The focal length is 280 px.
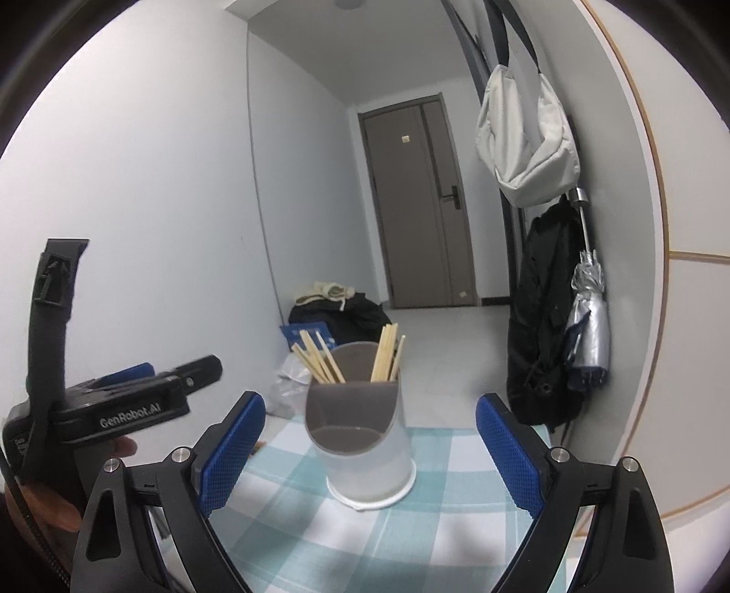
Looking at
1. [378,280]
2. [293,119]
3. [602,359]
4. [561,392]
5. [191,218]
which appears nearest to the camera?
[602,359]

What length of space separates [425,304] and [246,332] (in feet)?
6.022

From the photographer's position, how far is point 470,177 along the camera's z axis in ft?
6.971

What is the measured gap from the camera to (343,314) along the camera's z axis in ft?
4.699

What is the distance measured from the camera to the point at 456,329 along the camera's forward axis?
199.7 cm

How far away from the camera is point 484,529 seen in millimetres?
219

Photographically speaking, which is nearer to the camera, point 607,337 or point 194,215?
point 607,337

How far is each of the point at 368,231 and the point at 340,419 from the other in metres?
2.476

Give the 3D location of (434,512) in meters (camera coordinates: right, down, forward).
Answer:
(0.071, 0.226, 0.261)

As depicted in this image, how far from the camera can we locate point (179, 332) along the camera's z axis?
92.1 cm

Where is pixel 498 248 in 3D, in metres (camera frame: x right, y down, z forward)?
(1.104, -0.589, 2.238)

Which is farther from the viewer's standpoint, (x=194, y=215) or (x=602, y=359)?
(x=194, y=215)

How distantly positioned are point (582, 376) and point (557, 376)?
60mm

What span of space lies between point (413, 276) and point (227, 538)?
2575mm

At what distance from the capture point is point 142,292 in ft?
2.518

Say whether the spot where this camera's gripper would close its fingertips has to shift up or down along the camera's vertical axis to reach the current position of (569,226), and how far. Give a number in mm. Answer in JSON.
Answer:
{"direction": "up", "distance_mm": 195}

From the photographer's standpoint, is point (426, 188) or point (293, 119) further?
point (426, 188)

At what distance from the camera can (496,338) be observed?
5.571 feet

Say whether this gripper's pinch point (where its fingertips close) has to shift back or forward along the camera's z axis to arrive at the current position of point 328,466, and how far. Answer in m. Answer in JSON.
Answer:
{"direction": "forward", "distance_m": 0.144}

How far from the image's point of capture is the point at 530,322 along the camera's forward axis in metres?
0.443

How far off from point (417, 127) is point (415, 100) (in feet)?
1.005

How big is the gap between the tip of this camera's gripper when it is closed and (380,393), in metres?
0.174

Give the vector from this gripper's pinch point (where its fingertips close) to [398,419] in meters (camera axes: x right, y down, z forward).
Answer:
(0.026, 0.069, 0.143)

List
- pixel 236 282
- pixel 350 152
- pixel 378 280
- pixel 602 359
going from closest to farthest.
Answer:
pixel 602 359, pixel 236 282, pixel 350 152, pixel 378 280

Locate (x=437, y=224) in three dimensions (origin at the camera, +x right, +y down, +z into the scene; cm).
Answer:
(59.1, -82.8, 239.3)

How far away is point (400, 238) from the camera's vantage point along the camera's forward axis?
2.585m

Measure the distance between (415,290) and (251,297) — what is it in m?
1.740
